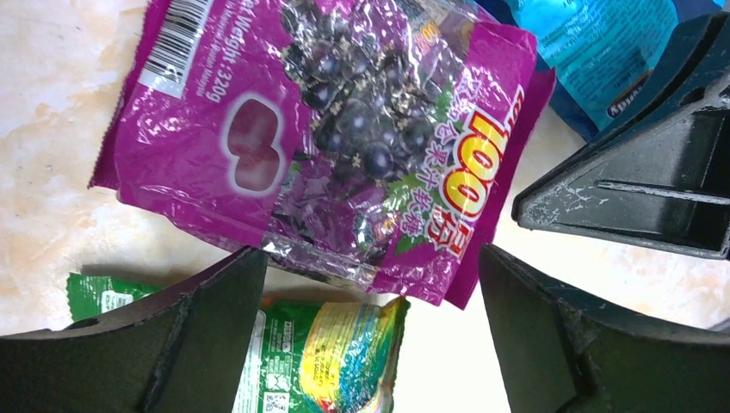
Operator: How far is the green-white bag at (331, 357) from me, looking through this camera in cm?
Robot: around 17.9 cm
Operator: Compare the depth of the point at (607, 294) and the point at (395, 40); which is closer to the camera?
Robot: the point at (395, 40)
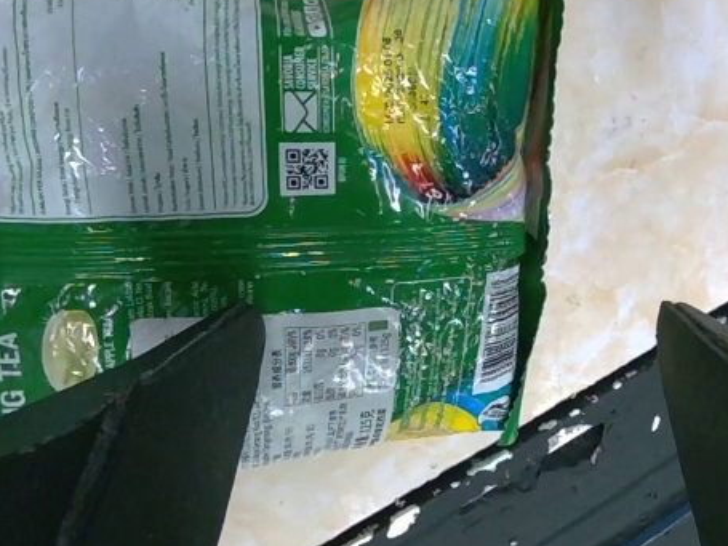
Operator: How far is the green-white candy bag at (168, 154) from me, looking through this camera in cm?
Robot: around 14.6 cm
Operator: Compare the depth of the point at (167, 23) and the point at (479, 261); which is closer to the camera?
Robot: the point at (167, 23)
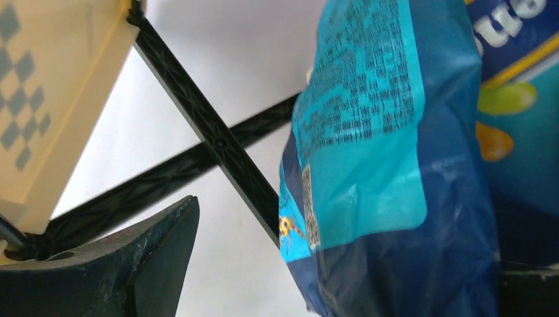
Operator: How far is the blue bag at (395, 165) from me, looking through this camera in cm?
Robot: around 7.4 cm
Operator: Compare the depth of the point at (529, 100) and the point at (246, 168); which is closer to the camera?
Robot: the point at (529, 100)
